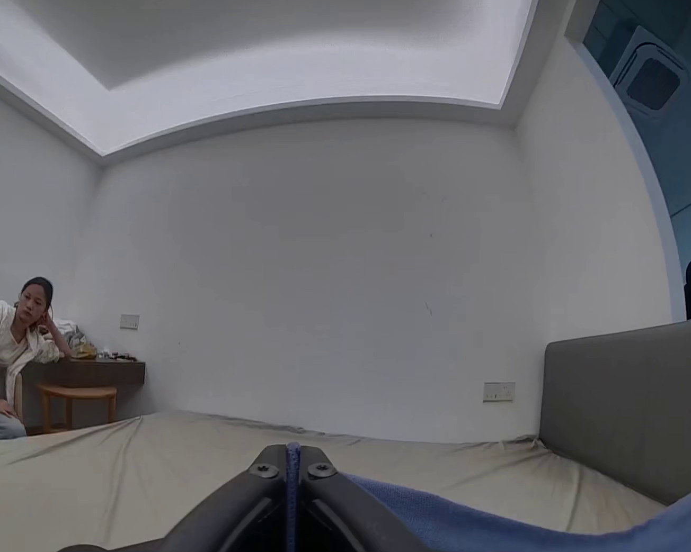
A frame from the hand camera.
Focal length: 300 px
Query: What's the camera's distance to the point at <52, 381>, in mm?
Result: 881
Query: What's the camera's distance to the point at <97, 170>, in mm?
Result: 1977
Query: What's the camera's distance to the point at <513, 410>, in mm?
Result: 1297
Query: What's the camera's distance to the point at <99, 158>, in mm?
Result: 1892
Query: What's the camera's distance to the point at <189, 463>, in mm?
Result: 746
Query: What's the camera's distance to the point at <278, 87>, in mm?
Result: 1789
